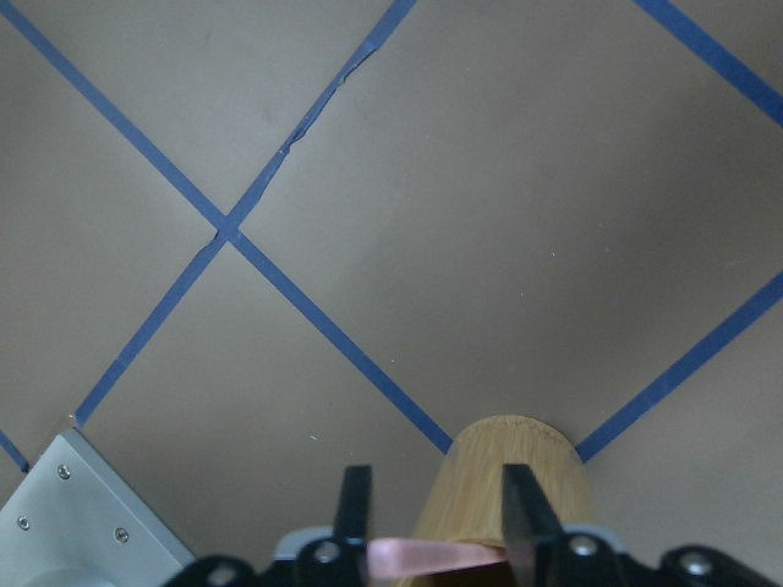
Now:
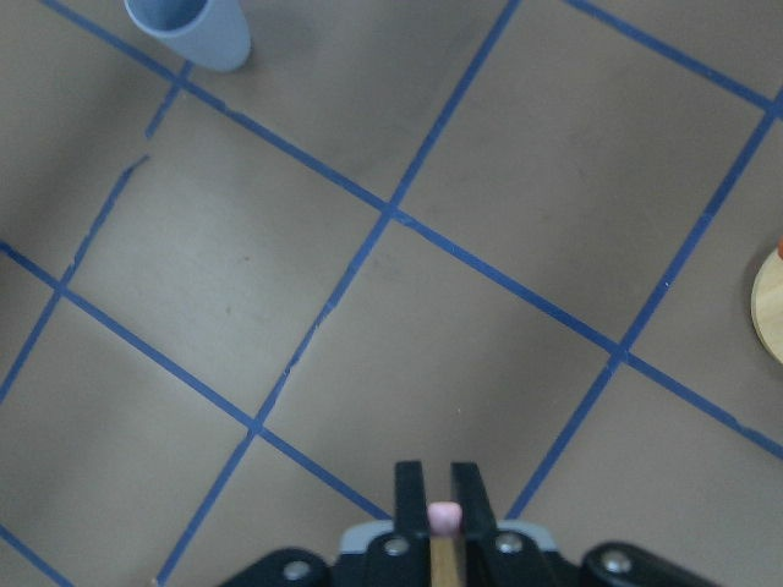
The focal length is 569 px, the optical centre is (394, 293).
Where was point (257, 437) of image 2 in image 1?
[228, 244]
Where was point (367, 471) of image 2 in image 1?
[385, 324]
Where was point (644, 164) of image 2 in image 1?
out of view
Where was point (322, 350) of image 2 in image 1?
[345, 120]
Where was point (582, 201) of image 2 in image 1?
out of view
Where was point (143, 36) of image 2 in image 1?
out of view
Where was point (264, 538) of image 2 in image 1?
[222, 392]
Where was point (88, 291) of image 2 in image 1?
out of view
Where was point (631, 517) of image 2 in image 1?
out of view
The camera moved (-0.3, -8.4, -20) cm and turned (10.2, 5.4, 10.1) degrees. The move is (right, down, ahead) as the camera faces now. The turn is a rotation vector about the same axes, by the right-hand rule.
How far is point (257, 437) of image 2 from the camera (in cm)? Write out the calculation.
In image 1: (228, 244)
Lens distortion: small
With the camera's turn undone = (228, 244) rotated by (-10.2, -5.4, -10.1) degrees = (170, 381)
Disparity in x = 170 - 257 = -87 px
Pixels from centre = 170 - 394 = -224 px
Depth = (focal length × move right - pixels from centre × move ahead) / disparity = (569 × (-0.3) - (-224) × (-20)) / (-87) = (-170.7 - 4480) / (-87) = -4650.7 / (-87) = 53.5 cm
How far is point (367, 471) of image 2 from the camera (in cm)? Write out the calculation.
In image 1: (385, 324)
Lens distortion: small
With the camera's turn undone = (385, 324) rotated by (-10.2, -5.4, -10.1) degrees = (345, 434)
Disparity in y = 434 - 471 = -37 px
Pixels from centre = 434 - 293 = 141 px
Depth = (focal length × move down - pixels from centre × move ahead) / disparity = (569 × (-8.4) - 141 × (-20)) / (-37) = (-4779.6 - (-2820)) / (-37) = -1959.6 / (-37) = 53.0 cm
